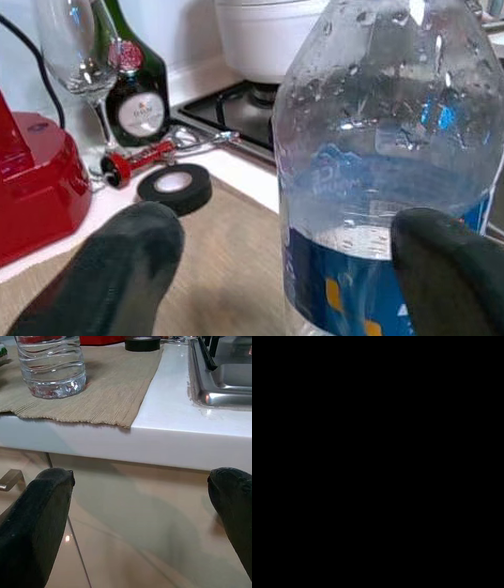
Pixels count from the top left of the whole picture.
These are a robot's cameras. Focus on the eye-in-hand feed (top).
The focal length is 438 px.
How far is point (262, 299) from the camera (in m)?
0.29
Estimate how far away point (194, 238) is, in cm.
36.8
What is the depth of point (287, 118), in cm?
11.6
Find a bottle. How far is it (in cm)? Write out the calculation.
Location: (392, 196)
Edge pixels: (279, 184), (494, 184)
Span in pixels = 494 - 279 = 215 px
True span: about 5.7 cm
Distance from the camera = focal length * true span / span in pixels = 438 * 5.7 / 215 = 11.6 cm
